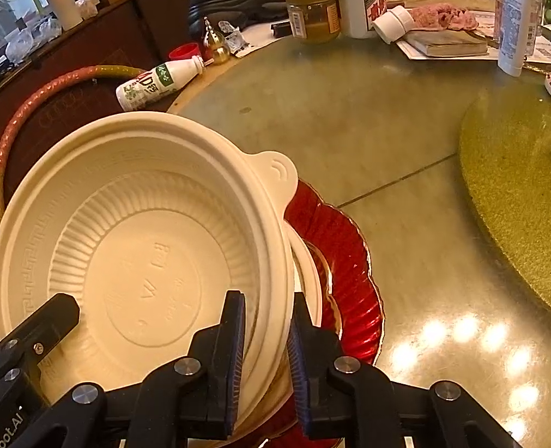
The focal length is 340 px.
Can you estimate how far the red plate located at (337,270) is from the point at (262,382) in centimeters? 8.0 cm
Is the point at (381,387) more distant from the camera than 3.9 cm? Answer yes or no. yes
Now find how far the point at (309,371) is from the point at (234,172). Give it in centimeters. 7.2 cm
How far does the camera sit from the point at (234,172) in centimeters? 11.9 cm
I'm wondering how far the point at (283,431) is from the point at (381,387). Give it in centimeters. 8.3 cm
whether the point at (171,141) is farther from the viewer than the red plate located at (337,270)
Answer yes or no. no
Is the point at (262,382) set back farther from the camera than the point at (283,431)? Answer yes or no. no
